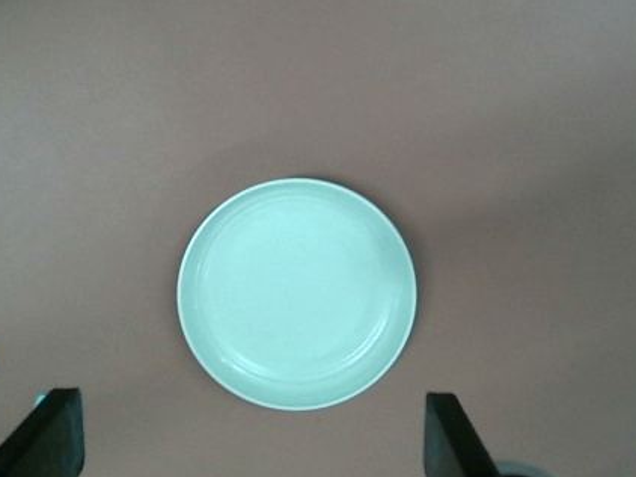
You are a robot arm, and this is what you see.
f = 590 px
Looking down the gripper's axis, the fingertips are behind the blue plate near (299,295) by 335 millimetres.
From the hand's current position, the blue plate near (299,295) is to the right.
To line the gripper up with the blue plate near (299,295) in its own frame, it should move 15 millimetres to the right and 68 millimetres down.
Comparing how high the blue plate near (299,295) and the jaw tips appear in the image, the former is higher.
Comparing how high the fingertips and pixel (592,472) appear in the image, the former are higher.
